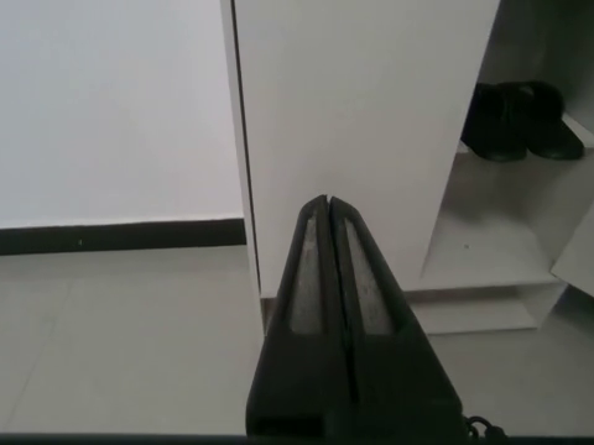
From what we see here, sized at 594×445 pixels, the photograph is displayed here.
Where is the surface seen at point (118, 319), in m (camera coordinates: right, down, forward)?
(-0.281, 0.152, 0.638)

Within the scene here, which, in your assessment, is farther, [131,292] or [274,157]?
[131,292]

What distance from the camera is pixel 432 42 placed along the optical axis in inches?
12.87

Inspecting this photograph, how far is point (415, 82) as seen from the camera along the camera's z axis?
347 mm

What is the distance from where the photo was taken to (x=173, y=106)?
587mm

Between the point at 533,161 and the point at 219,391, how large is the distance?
0.56 metres

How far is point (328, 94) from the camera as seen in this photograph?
1.127 feet

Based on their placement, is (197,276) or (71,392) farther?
(197,276)

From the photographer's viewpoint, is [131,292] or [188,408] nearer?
[188,408]

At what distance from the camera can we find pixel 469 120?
48.2 cm

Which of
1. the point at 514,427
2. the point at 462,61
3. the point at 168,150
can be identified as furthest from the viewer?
the point at 168,150

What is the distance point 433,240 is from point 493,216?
0.374 feet

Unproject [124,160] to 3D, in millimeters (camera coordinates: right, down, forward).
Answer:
(-269, -97, 637)

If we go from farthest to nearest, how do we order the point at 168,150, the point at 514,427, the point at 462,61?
the point at 168,150 > the point at 514,427 > the point at 462,61

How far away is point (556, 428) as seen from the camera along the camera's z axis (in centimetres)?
52.0

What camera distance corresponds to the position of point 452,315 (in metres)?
0.63

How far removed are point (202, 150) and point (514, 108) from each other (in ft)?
1.43

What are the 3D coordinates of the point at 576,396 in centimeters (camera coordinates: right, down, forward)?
(38.0, 23.7, 55.3)

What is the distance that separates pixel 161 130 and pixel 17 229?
33.1 centimetres

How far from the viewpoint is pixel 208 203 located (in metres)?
0.70

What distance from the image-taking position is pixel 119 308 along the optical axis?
0.65 meters

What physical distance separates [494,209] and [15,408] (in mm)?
745

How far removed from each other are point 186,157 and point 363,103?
0.37m
